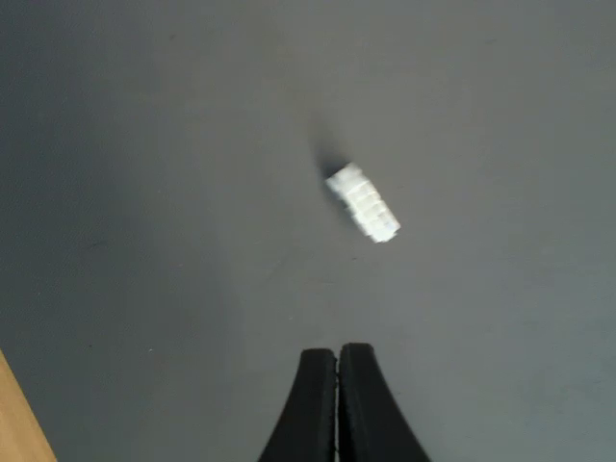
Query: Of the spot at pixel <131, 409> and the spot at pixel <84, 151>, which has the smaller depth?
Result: The spot at pixel <84, 151>
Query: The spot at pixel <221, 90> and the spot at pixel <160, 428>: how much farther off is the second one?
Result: Roughly 0.033 m
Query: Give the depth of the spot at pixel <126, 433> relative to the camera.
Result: Roughly 0.231 m
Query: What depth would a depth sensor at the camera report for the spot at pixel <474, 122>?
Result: Roughly 0.225 m
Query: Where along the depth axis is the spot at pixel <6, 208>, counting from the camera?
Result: Roughly 0.197 m
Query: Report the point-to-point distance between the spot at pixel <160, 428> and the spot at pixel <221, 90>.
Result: Roughly 0.134 m
